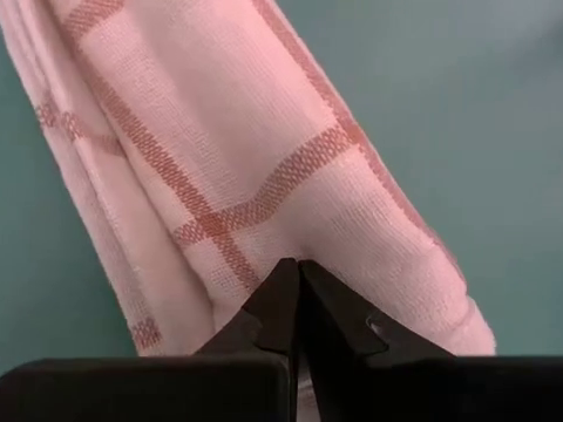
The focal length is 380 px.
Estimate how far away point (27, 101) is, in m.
0.145
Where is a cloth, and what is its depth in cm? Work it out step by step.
Pixel: (228, 177)
Endpoints: (93, 241), (358, 126)
Apparent size = √((358 - 93)² + (241 - 126)²) = 289 px
Real size ≈ 9.3 cm
Depth = focal length · real size / apparent size = 380 · 9.3 / 289 = 12.2 cm
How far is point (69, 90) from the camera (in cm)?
12.4
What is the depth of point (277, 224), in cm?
11.9
